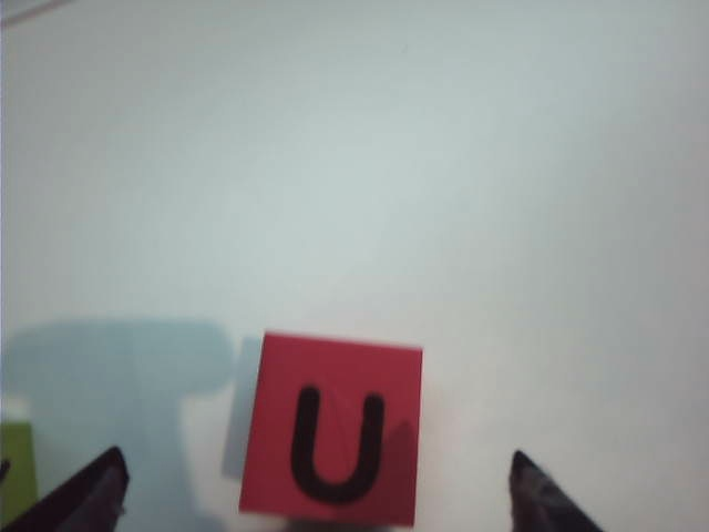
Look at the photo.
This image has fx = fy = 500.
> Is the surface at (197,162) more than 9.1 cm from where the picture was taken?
yes
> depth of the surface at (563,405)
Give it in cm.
roughly 20.7 cm
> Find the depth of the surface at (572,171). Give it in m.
roughly 0.237 m
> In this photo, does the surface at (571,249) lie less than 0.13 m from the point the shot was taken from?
no
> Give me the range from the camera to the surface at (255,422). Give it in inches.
roughly 5.8 in
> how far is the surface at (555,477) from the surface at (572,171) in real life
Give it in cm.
roughly 13.5 cm
